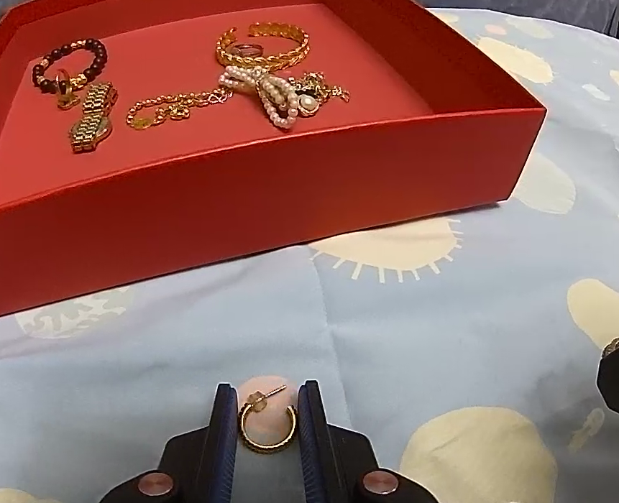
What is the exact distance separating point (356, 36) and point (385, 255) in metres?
0.19

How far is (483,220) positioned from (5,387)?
0.19 metres

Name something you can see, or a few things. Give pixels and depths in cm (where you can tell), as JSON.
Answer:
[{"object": "gold hoop earring", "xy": [266, 430]}, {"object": "red tray", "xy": [195, 208], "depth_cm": 13.1}, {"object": "gold bangle", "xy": [264, 46]}, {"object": "dark bead bracelet", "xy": [71, 63]}, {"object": "gold chain", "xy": [170, 112]}]

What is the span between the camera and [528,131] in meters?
0.15

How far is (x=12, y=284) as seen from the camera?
12.5 cm

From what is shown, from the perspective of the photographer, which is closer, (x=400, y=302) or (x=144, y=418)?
(x=144, y=418)

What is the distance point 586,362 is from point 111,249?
6.78 inches

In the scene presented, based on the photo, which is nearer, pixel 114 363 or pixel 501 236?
pixel 114 363

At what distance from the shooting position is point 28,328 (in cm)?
13.3

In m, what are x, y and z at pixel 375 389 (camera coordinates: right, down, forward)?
(0.021, 0.042, 0.131)

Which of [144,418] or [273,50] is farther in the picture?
[273,50]

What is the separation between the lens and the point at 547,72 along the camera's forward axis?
287 millimetres

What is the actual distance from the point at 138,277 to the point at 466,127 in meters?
0.12

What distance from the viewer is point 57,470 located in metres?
0.10

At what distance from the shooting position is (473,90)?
0.606 ft

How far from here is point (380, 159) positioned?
0.460 ft

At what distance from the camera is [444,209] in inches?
6.82

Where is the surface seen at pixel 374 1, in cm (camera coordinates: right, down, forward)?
(4.3, -15.5, 24.4)
